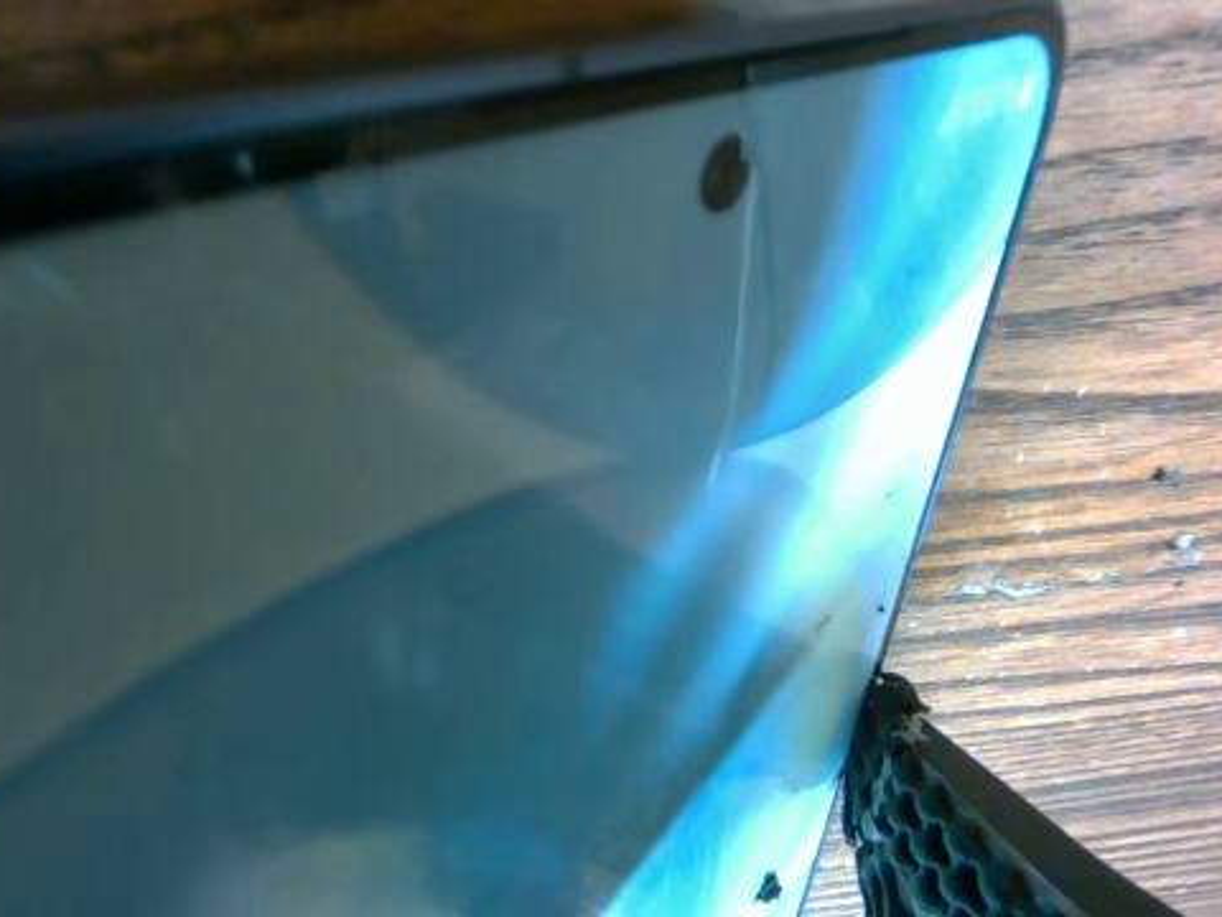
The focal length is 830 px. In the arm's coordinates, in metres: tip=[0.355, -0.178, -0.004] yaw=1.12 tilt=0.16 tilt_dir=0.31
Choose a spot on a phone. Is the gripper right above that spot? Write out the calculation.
Phone: pixel (362, 416)
Spot straight below the gripper: (569, 754)
Offset right in the image ≈ -0.017 m
Offset up in the image ≈ 0.047 m
Image right, in the arm's axes = (cos(yaw), sin(yaw)) = (cos(1.12), sin(1.12)) = (0.436, 0.900)
Image up, in the arm's axes = (-sin(yaw), cos(yaw)) = (-0.900, 0.436)
Move = offset right · image right + offset up · image up = -0.017 · (0.436, 0.900) + 0.047 · (-0.900, 0.436) = (-0.050, 0.005) m
Goal = tip + move = (0.355, -0.178) + (-0.050, 0.005) = (0.305, -0.173) m
Distance to move = √((-0.050)² + 0.005²) = 0.050 m
Lined up (within 0.02 m)? 0.050 ≥ 0.02, so no
